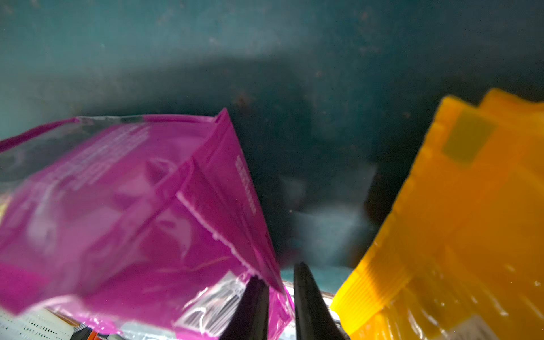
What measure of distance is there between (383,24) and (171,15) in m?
0.070

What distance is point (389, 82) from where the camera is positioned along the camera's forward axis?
0.214 ft

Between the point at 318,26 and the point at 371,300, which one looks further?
the point at 371,300

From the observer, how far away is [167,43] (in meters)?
0.072

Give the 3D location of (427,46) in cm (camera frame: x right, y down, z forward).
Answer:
(4.7, -3.4, 5.8)

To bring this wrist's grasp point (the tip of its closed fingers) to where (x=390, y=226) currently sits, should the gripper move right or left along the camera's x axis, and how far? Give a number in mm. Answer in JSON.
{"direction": "right", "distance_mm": 42}

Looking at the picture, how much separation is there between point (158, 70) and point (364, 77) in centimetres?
8.0

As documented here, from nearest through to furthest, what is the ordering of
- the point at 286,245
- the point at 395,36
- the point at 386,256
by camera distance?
the point at 395,36
the point at 386,256
the point at 286,245

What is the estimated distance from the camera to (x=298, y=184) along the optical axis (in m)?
0.100

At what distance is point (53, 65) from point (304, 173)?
12.7 centimetres

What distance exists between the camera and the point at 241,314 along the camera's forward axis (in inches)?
2.45

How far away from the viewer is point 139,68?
8.0 centimetres

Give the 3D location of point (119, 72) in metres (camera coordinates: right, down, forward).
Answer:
(-0.066, -0.038, 0.082)

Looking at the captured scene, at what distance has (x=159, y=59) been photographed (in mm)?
76

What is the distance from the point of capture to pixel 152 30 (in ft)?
0.231

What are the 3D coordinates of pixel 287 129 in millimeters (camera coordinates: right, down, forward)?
(6, -15, 83)

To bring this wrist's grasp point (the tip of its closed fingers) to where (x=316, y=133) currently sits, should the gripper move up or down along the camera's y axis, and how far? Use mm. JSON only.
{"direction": "up", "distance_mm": 65}

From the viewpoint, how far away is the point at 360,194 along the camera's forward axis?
9.4 centimetres

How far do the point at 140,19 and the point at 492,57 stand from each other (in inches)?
4.55

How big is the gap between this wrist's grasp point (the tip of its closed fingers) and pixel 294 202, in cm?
3.6

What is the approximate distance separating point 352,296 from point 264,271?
5.7cm

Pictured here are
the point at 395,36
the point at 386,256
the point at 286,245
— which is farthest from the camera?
the point at 286,245

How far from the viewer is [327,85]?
0.228 ft

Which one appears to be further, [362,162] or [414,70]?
[362,162]

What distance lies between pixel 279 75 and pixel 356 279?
0.326ft

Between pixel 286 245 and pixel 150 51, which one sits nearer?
pixel 150 51

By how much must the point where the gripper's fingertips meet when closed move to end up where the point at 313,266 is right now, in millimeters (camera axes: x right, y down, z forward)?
(24, 14, 41)
